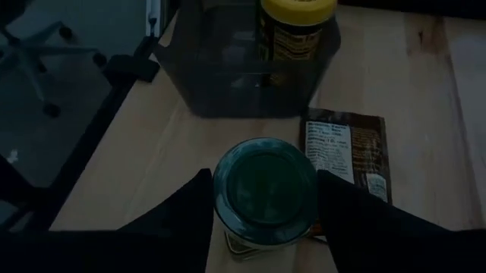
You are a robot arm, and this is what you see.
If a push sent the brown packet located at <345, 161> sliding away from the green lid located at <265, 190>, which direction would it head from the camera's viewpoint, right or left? right
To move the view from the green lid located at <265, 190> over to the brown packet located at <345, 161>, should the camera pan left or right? right
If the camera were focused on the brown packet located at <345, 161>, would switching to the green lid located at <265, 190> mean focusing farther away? no
